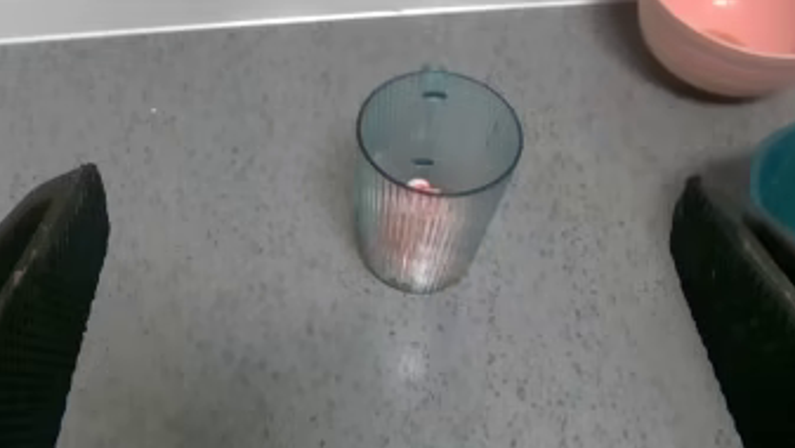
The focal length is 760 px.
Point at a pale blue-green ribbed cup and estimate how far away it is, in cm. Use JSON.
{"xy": [437, 123], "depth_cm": 43.8}
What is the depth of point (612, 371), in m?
0.429
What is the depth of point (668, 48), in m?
0.516
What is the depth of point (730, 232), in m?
0.104
